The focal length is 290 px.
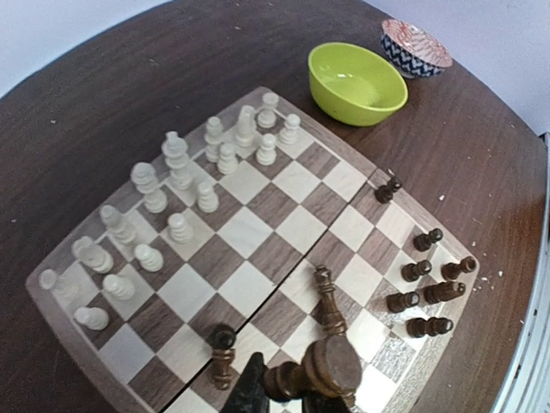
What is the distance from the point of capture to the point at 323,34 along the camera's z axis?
0.39 m

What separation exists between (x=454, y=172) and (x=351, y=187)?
17.1 cm

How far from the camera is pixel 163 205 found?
0.667 feet

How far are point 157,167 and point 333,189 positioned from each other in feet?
0.49

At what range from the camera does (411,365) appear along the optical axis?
188mm

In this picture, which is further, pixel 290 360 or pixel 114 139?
pixel 114 139

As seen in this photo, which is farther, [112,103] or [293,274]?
[112,103]

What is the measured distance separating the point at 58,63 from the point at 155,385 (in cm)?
42.5

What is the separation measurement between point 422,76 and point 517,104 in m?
0.30

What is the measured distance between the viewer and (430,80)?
395 millimetres

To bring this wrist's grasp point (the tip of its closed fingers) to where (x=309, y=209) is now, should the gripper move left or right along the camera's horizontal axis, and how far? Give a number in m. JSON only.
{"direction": "right", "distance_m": 0.020}

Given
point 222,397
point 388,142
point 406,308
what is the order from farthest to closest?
point 388,142 > point 406,308 > point 222,397

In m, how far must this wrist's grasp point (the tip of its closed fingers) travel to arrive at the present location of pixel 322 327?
0.10

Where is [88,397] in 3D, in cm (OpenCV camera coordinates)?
(-14.9, 14.0, 15.7)

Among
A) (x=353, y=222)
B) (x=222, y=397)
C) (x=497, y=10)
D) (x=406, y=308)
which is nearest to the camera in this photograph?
(x=222, y=397)

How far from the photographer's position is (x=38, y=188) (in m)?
0.22

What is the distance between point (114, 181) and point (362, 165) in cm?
22.8

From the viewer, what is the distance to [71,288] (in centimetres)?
16.3

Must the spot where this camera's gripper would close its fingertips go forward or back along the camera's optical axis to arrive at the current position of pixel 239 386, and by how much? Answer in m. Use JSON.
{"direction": "back", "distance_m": 0.024}

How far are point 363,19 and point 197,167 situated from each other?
45.0 cm

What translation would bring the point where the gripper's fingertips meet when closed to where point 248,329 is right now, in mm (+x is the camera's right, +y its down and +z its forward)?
(-24, 23, 89)

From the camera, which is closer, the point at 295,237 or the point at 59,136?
the point at 295,237

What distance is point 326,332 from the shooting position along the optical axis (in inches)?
7.16

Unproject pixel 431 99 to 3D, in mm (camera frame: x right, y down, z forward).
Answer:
(221, -171, 370)

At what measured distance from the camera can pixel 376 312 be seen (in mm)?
202

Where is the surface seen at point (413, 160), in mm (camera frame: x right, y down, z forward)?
(150, -62, 307)

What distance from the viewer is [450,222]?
0.28 meters
